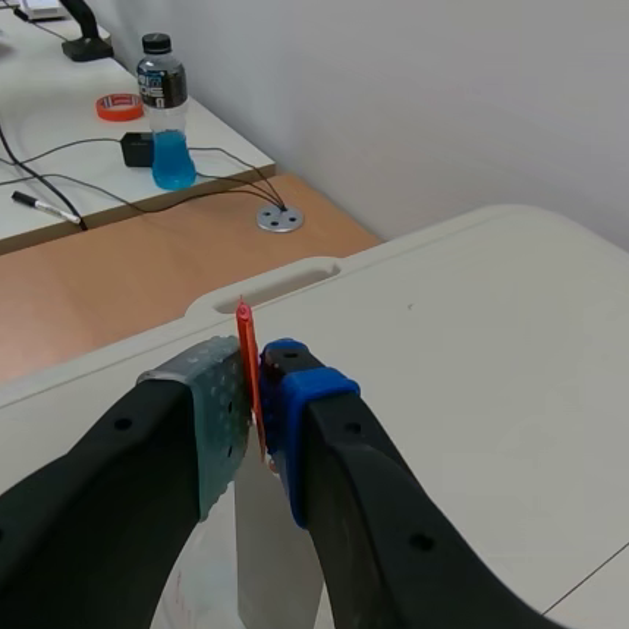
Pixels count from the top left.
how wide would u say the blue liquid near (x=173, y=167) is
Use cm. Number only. 5.8
